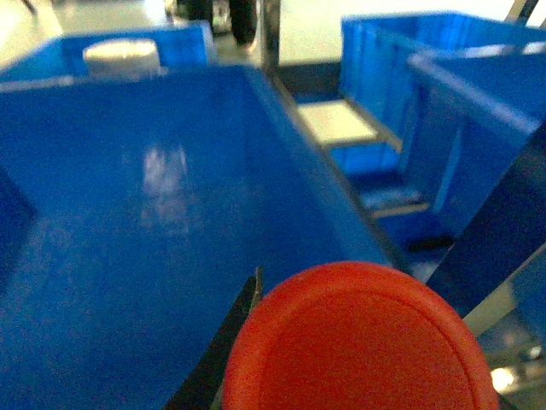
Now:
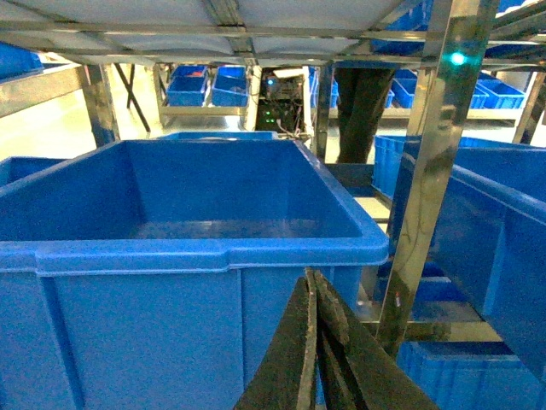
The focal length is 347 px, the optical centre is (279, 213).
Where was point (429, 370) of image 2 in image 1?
hidden
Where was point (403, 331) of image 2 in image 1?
hidden
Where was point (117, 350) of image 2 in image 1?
out of view
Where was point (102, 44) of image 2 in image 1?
out of view
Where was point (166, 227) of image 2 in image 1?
[71, 221]
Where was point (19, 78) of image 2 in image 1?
out of view
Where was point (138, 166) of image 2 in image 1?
out of view
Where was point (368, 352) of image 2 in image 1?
on the gripper
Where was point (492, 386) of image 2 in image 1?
hidden
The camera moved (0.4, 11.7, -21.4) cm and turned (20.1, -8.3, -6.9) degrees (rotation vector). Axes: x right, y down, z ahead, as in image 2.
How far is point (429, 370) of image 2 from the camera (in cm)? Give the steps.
Same point in image 1: hidden, so can't triangulate
Depth by eye ~ 69.5 cm
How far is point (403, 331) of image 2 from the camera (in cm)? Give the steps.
Same point in image 1: hidden, so can't triangulate
Depth by eye ~ 44.4 cm
